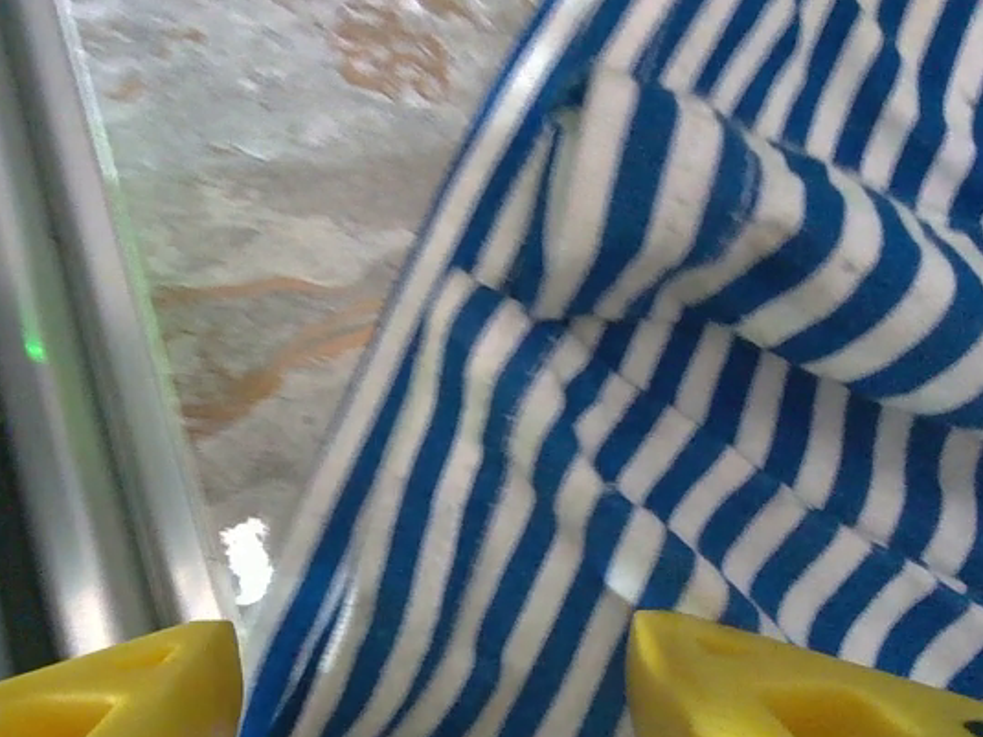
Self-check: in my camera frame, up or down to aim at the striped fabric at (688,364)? I'd say up.
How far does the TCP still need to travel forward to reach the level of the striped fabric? About 3.0 centimeters, forward only.
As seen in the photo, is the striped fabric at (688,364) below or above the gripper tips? The striped fabric at (688,364) appears above the gripper tips in the photo.
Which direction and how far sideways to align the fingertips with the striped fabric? I'd say 3.9 centimeters to the right.
